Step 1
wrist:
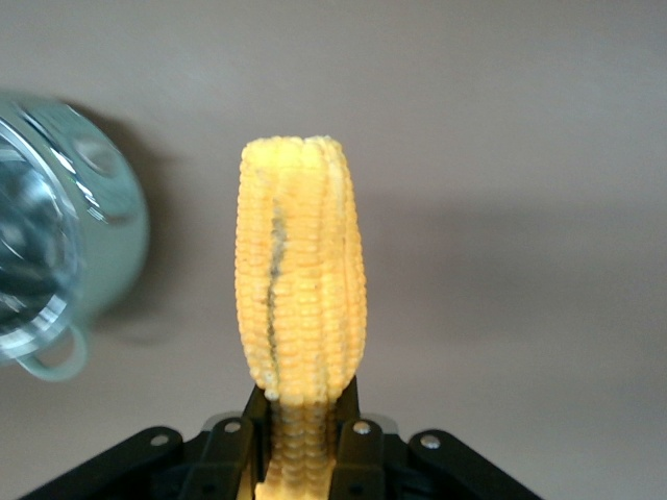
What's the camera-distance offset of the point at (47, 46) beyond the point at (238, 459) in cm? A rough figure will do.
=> approx. 31 centimeters
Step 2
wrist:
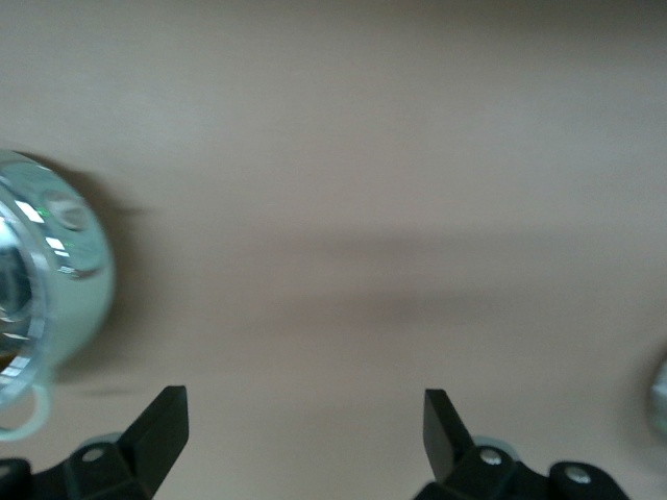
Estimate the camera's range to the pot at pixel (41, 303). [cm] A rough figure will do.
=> approx. 33 centimeters
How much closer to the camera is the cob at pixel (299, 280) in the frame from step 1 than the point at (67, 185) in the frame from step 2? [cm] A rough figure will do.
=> 27 centimeters
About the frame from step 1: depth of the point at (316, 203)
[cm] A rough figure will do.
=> approx. 13 centimeters
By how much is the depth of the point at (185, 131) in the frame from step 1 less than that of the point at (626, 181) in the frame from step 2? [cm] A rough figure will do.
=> 8 centimeters
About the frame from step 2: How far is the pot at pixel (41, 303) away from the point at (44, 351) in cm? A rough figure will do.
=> approx. 4 centimeters
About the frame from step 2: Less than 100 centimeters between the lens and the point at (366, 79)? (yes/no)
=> yes
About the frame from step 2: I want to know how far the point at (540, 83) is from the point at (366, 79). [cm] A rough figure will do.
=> approx. 21 centimeters
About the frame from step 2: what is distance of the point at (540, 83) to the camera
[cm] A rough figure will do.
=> approx. 48 centimeters
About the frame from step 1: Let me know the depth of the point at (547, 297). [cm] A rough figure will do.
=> approx. 48 centimeters
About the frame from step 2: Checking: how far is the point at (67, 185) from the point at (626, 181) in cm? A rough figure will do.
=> approx. 65 centimeters
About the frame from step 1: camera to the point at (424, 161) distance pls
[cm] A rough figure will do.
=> approx. 44 centimeters
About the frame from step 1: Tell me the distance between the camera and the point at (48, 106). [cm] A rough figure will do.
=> approx. 36 centimeters
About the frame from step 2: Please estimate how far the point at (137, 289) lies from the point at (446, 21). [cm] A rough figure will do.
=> approx. 48 centimeters
